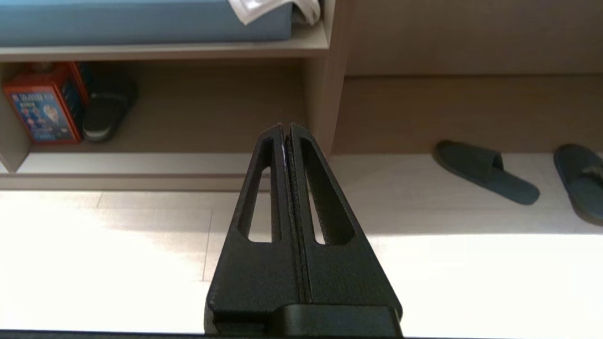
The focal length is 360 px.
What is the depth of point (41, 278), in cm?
83.4
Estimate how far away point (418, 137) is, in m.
1.10
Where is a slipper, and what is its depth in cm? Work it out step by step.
Location: (474, 162)
Edge pixels: (481, 186), (496, 151)
Size in the image = √((496 - 481)² + (186 - 151)²) = 38 px
Physical size ≈ 10.0 cm
Distance = focal length · physical size / size in the image = 360 · 10.0 / 38 = 94.7 cm
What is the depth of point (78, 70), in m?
0.99
